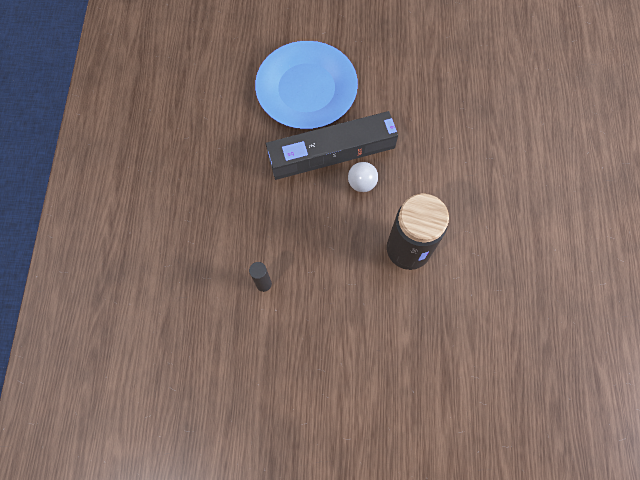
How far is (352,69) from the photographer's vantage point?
84.5 centimetres

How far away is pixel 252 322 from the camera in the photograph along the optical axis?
0.736 metres

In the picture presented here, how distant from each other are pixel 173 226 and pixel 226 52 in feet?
0.988

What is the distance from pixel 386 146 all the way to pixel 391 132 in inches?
1.09

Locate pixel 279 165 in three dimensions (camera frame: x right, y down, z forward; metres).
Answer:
(-0.057, -0.104, 0.765)

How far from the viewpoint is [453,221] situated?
2.558 feet

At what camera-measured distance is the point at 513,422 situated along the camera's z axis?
69.3 centimetres

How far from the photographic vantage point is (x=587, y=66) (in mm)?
860

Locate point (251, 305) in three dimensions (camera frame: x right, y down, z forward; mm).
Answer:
(-93, 89, 744)

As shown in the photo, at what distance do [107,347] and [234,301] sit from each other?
177 mm

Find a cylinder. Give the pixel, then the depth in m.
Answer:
[260,276], 0.681 m

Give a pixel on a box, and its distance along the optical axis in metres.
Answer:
(332, 145), 0.774 metres

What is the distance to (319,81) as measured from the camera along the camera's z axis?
0.851 m

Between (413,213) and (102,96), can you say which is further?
(102,96)

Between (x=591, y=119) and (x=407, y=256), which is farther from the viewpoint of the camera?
(x=591, y=119)

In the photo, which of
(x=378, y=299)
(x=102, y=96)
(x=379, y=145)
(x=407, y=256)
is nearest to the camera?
(x=407, y=256)

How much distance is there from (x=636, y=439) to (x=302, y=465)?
41.9 centimetres

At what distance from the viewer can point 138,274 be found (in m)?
0.759

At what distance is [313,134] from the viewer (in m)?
0.780
